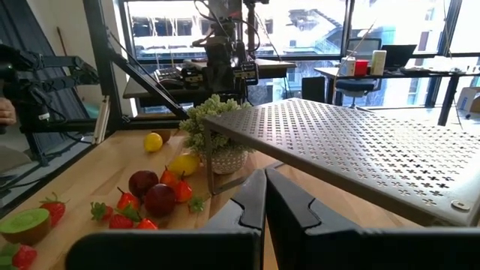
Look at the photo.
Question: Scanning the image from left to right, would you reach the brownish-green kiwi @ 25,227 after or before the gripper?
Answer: before

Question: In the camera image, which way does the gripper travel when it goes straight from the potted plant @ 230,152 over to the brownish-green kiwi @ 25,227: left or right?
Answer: left

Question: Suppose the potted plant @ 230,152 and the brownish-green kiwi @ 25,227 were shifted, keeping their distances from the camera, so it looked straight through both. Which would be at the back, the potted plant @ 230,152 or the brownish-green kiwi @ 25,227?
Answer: the potted plant

